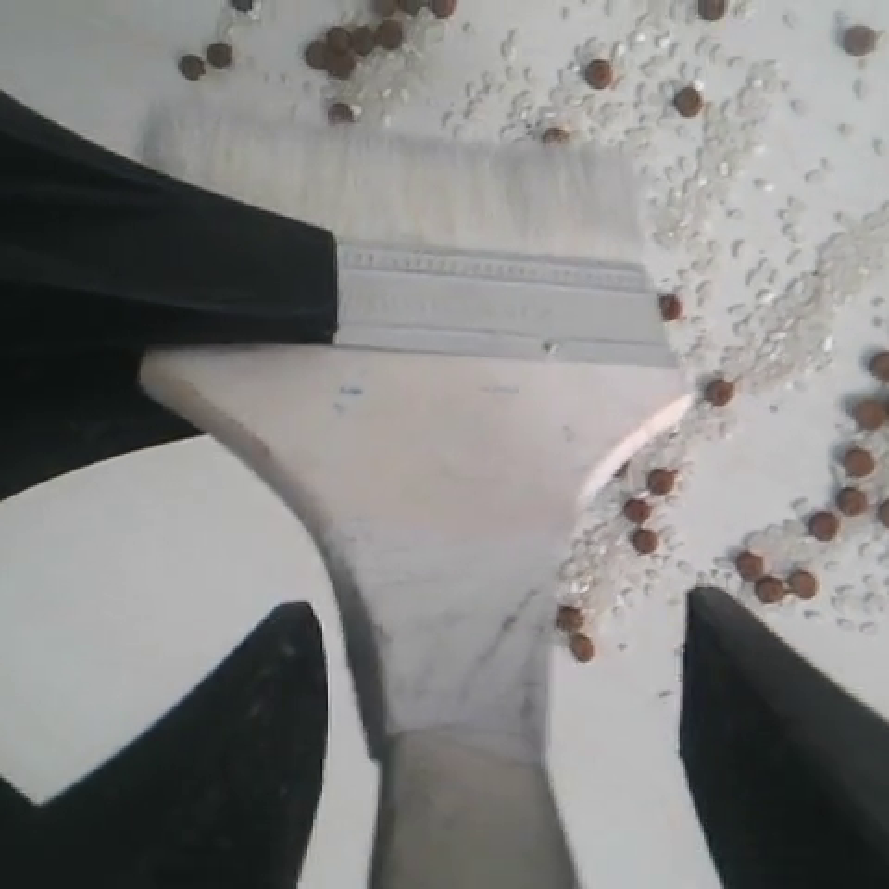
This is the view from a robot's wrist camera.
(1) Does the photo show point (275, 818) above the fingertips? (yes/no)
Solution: No.
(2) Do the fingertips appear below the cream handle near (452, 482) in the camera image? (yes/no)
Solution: Yes.
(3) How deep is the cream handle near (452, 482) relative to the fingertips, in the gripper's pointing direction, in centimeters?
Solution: Still 1.5 cm.
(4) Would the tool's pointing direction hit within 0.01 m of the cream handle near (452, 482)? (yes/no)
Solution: No
